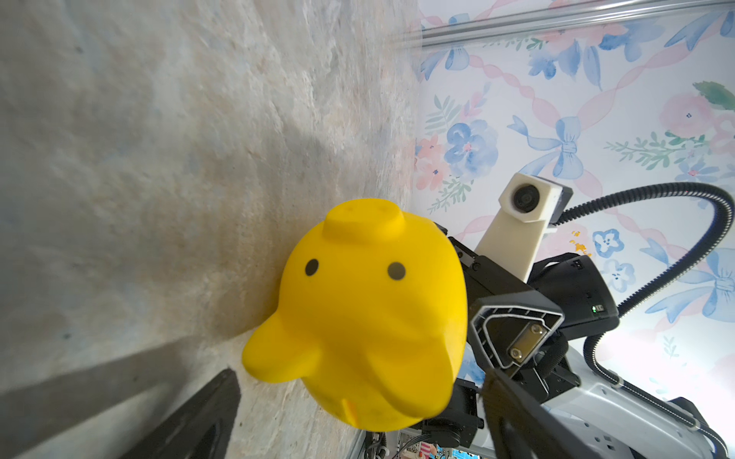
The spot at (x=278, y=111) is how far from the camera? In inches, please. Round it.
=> About 5 in
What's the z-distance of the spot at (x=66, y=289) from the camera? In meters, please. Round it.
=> About 0.06 m
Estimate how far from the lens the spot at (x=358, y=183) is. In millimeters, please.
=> About 260 mm
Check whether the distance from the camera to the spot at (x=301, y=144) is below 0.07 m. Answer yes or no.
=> No
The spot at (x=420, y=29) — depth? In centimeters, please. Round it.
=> About 62 cm
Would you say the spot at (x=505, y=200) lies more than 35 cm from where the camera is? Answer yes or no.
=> No
